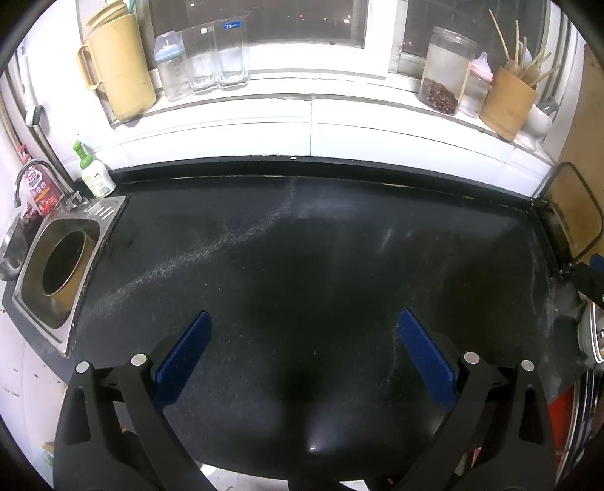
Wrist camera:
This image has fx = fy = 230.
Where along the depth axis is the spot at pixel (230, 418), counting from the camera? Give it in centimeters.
From the lens, the spot at pixel (230, 418) is about 22.3 cm away.
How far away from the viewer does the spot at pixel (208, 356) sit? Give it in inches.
From where the picture was taken, the spot at pixel (208, 356) is about 10.5 in away.
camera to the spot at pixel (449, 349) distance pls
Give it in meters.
The estimated depth of the spot at pixel (449, 349) from the camera is 0.069 m.
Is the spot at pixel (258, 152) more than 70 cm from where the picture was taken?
No
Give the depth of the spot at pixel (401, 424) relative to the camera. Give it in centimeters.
The z-distance from the camera to the spot at pixel (401, 424) is 21.4 cm.
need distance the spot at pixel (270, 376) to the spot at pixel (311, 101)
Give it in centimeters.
Between the spot at pixel (270, 376) and the spot at pixel (311, 101), the distance is 41.2 cm.
